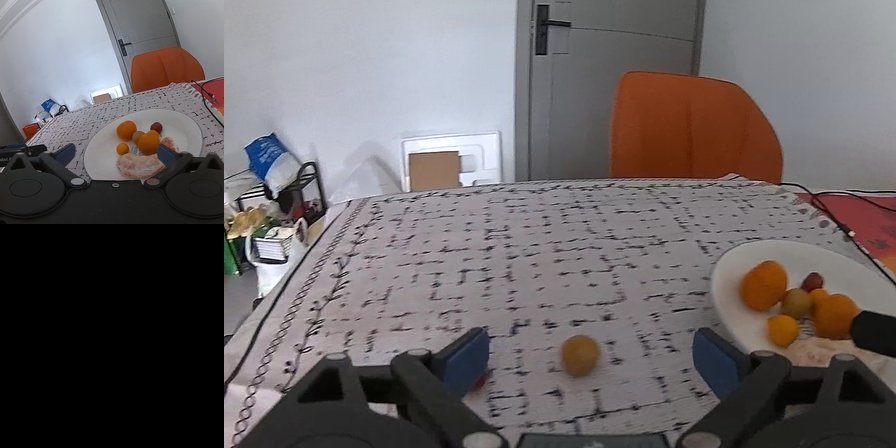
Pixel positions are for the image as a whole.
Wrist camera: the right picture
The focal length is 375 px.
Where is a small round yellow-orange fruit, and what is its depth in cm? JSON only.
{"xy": [579, 355], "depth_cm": 22.8}
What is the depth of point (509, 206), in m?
0.452
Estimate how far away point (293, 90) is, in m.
1.226
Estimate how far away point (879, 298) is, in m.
0.274
